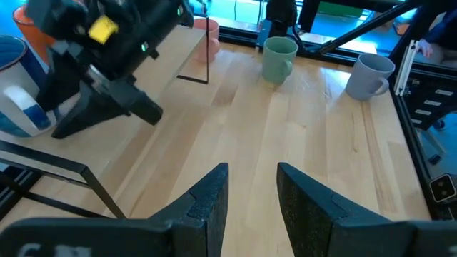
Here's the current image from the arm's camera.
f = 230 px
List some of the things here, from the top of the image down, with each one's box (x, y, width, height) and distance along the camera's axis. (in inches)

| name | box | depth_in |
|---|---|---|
| pink mug | [194, 19, 27, 44] | 26.0 |
| white and blue mug | [0, 36, 59, 101] | 9.8 |
| gray mug | [346, 53, 50, 48] | 22.0 |

